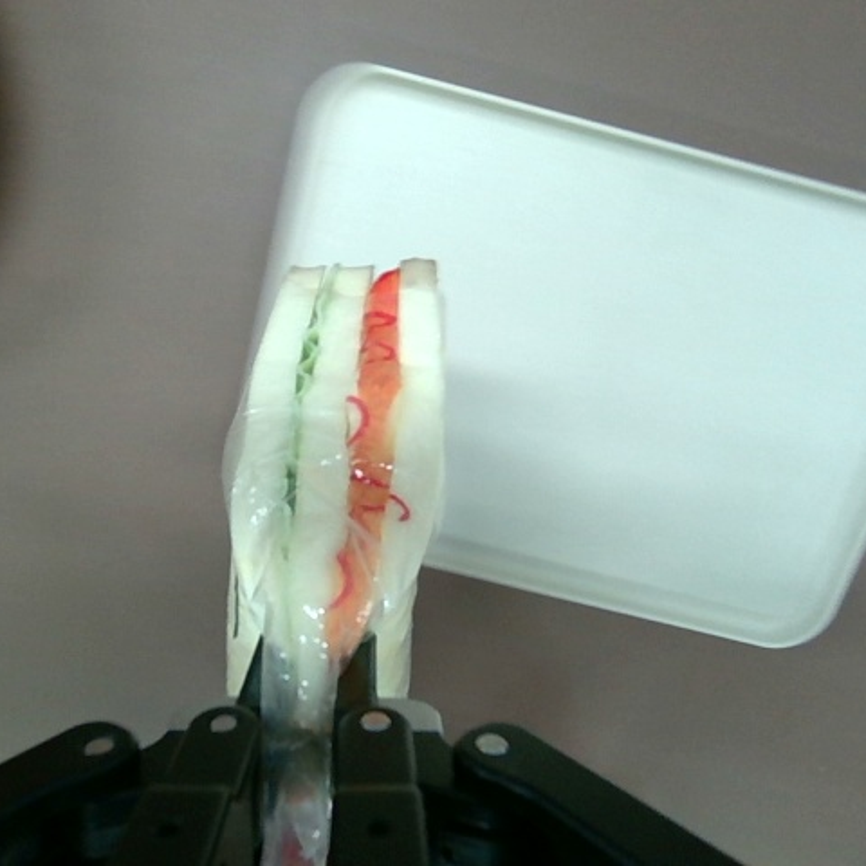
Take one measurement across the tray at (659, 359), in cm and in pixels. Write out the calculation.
Actual size ≈ 27.4 cm
Edges: (530, 590), (649, 137)
Size in the image = √((649 − 530)² + (590 − 137)²) = 468 px
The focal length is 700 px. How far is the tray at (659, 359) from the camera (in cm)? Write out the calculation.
Distance = focal length × actual size / size in the image = 700 × 27.4 / 468 = 41.0 cm
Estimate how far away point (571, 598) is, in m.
0.446
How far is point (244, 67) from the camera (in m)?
0.380
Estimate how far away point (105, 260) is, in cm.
40.7
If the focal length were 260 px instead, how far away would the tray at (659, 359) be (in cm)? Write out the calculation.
Distance = focal length × actual size / size in the image = 260 × 27.4 / 468 = 15.2 cm
